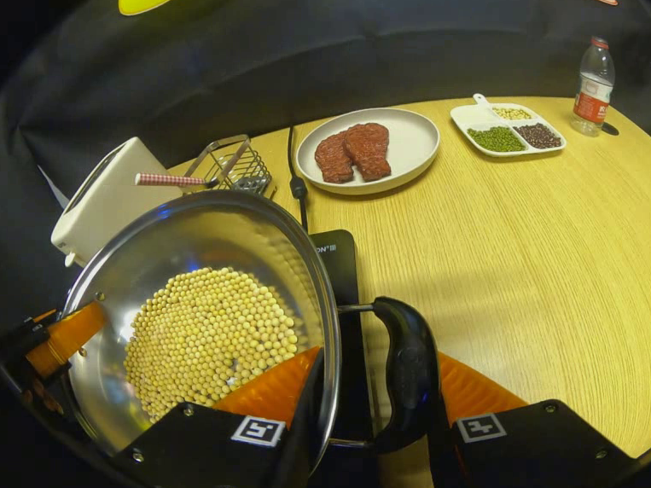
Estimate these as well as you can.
### How far off is the spot at pixel <416, 127> from whoever took this picture, in millimeters? Just the number.
364

### Range to the spot at pixel <467, 242>, in millimeters? Just the number.
247

### Of the spot at pixel <267, 242> and the spot at pixel <440, 91>, which has the smaller depth?
spot at pixel <267, 242>

### How far into the scene is the spot at pixel <223, 354>, counting from the camera, in millimeters? Just the number.
183

